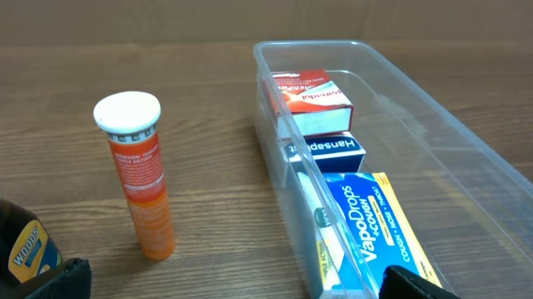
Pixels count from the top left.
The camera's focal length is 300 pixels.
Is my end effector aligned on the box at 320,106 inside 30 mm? Nope.
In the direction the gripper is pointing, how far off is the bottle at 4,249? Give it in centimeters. 6.1 cm.
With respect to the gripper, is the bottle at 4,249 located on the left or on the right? Left.
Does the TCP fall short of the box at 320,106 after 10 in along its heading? Nope.
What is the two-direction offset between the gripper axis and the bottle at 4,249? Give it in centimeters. Left by 12.9 cm; down by 4.2 cm.
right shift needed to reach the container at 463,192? Yep.
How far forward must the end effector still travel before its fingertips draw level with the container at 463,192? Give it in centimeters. 13.5 cm.
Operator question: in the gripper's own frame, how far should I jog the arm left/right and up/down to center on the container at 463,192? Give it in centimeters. Right by 18.0 cm; down by 4.9 cm.
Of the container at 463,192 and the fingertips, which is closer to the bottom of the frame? The fingertips.
